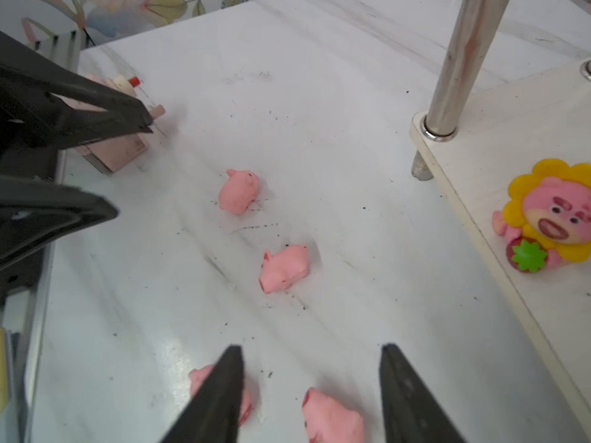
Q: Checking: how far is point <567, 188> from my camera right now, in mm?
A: 168
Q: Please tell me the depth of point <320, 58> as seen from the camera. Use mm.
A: 402
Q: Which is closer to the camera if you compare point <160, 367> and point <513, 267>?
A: point <513, 267>
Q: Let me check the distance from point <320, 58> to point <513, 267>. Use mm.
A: 329
